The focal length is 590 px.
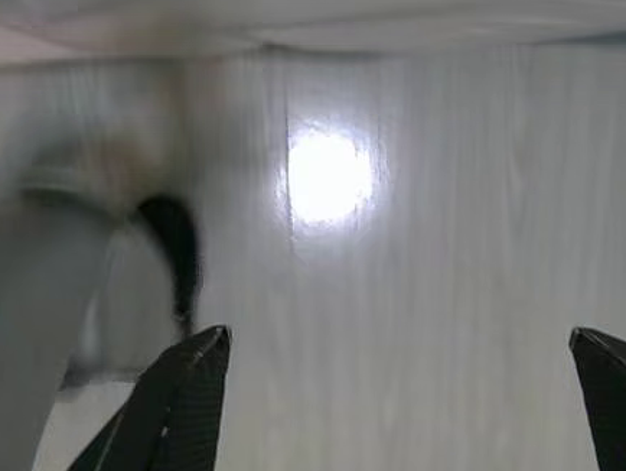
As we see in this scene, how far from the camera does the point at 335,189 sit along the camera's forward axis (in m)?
0.608

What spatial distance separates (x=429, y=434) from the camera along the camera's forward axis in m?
0.674

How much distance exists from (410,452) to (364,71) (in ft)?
1.436

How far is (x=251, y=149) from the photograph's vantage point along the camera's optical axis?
1.921 feet

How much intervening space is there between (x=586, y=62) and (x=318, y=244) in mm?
345

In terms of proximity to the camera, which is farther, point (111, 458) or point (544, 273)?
point (544, 273)

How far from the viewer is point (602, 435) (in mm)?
96

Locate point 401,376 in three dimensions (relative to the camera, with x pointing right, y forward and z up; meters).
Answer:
(0.103, 0.658, -0.163)

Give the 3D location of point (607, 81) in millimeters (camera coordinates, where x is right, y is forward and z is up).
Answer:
(320, 615, 166)

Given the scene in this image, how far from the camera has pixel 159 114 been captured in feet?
1.870

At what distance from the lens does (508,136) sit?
613 millimetres

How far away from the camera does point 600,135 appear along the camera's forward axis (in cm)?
62.6

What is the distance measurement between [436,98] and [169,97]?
26.4 centimetres

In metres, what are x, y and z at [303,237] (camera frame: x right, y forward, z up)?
(-0.009, 0.613, -0.003)

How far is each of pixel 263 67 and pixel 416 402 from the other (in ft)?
1.330

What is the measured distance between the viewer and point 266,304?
2.032 ft

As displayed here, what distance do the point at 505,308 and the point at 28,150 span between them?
1.711 ft

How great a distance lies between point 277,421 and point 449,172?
0.335 metres

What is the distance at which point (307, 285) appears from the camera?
0.623 metres

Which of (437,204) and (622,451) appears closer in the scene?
(622,451)
